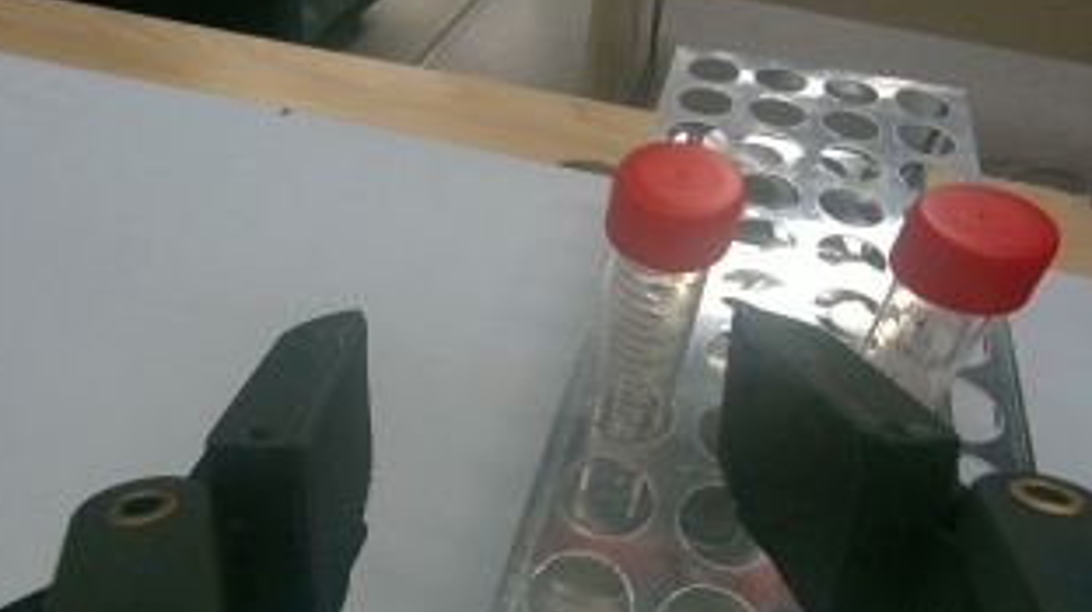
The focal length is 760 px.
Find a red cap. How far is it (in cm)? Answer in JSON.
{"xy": [677, 201], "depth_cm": 11.6}
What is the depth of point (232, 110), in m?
0.38
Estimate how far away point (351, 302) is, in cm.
29.0
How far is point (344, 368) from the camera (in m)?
0.09
